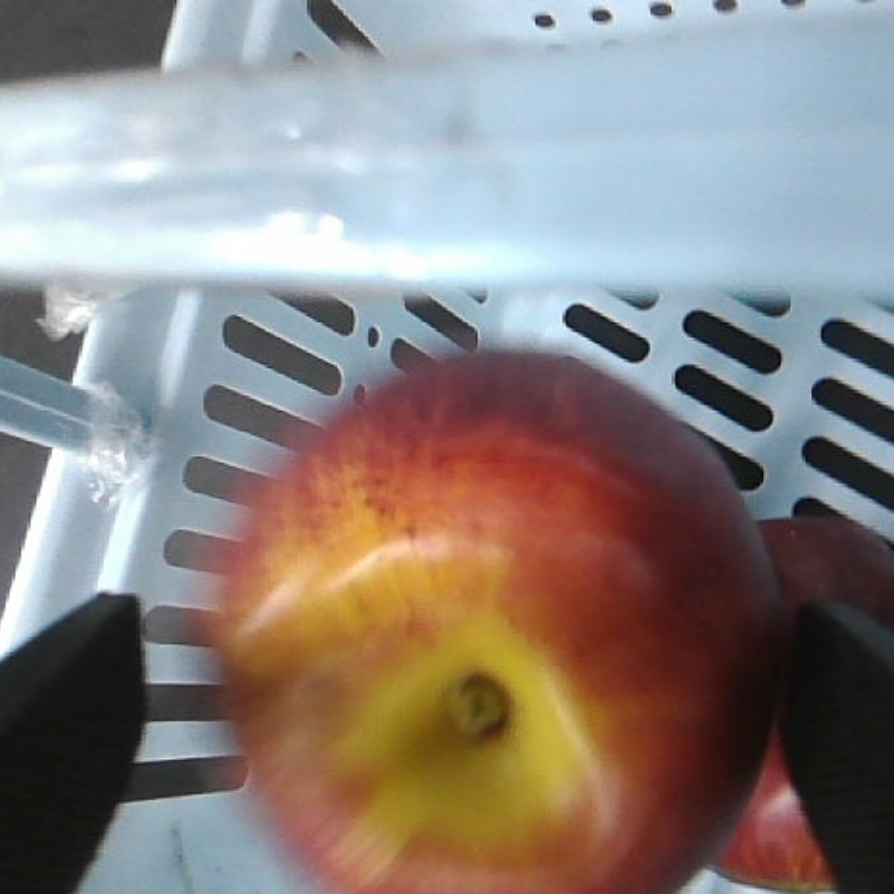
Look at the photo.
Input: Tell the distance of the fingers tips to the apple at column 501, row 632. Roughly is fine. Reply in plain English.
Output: The distance separating the apple at column 501, row 632 from the fingertips is 3 cm.
